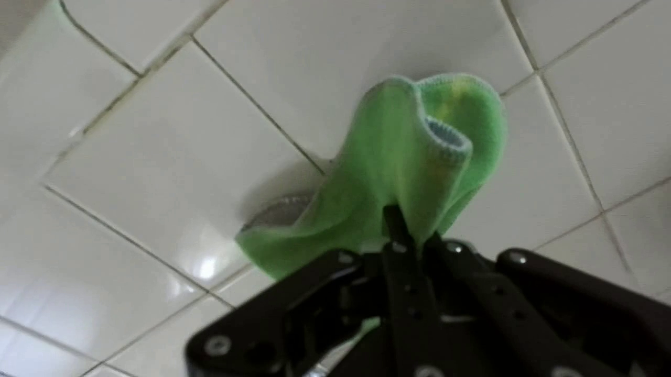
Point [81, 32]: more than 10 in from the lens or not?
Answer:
no
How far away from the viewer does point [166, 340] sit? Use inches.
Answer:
10.6 in
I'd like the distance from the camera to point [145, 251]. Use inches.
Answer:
8.8 in
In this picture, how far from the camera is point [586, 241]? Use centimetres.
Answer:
24.8 cm
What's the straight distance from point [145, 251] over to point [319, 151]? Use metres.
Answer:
0.119 m
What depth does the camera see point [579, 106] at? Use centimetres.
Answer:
19.2 cm
